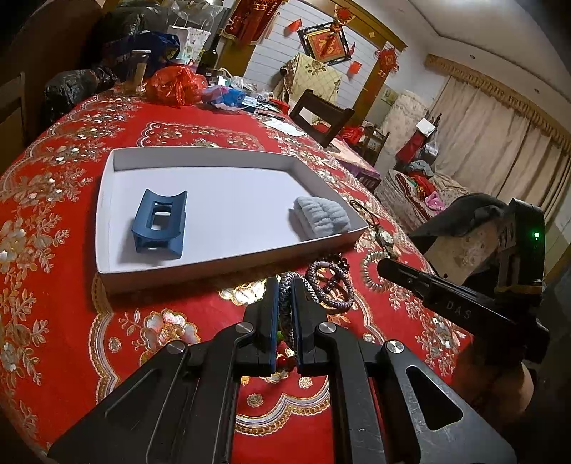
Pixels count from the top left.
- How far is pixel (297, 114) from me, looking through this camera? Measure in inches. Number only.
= 39.9
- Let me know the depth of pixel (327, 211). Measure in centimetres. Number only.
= 27.8
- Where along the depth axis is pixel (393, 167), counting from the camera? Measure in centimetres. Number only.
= 310.8
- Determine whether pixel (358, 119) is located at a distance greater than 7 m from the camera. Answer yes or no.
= no
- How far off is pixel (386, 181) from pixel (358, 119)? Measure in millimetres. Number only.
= 1253
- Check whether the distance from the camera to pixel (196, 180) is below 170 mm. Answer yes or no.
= no
